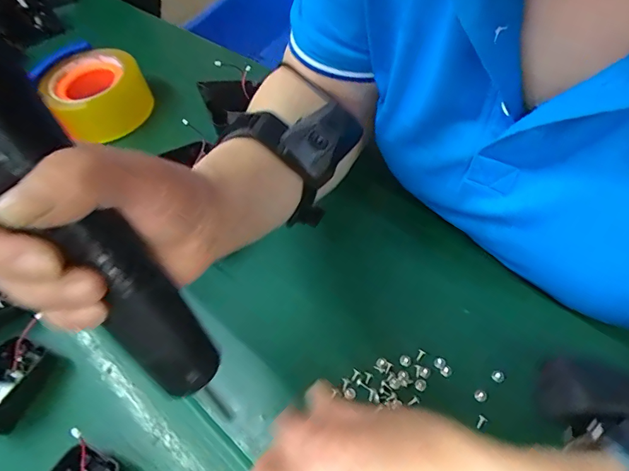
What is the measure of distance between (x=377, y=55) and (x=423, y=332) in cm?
19.0

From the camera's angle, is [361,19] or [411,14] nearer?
[411,14]

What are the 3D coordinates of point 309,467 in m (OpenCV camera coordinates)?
(-0.002, 0.093, 0.169)

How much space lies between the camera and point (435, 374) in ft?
0.93

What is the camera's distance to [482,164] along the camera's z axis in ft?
0.81

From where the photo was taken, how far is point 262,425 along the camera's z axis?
11.55 inches

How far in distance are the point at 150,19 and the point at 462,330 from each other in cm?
101.6

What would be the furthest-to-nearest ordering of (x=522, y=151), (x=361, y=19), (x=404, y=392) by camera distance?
(x=404, y=392), (x=361, y=19), (x=522, y=151)

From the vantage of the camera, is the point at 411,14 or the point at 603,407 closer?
the point at 603,407

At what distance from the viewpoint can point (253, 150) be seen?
0.25 m

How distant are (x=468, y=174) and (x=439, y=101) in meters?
0.05

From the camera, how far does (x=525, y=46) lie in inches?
7.80

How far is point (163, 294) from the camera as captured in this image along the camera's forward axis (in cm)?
18.7

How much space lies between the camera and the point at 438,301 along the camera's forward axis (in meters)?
0.31

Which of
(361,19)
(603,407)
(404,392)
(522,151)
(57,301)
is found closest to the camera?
(57,301)

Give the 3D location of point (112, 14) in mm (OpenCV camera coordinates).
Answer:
(-370, -406, 777)

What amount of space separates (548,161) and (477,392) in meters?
0.15

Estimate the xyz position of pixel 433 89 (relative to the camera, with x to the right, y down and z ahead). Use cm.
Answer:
(6.6, -8.1, 23.3)

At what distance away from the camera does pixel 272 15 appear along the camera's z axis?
1.03 meters

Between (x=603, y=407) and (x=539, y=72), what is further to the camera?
(x=539, y=72)

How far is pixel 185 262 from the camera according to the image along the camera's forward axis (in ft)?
0.65

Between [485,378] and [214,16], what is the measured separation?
90.5 centimetres

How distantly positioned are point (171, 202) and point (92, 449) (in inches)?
8.30
